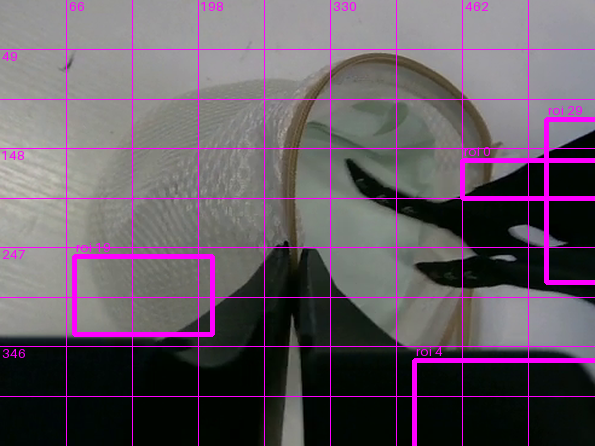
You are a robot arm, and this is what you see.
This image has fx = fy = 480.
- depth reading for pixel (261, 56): 0.312 m
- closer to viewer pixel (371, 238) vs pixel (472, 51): pixel (371, 238)
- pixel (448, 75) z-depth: 0.402 m
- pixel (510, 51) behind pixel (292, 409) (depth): 0.401 m
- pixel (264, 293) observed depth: 0.104 m
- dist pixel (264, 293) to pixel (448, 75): 0.359 m
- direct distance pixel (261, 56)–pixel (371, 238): 0.142 m
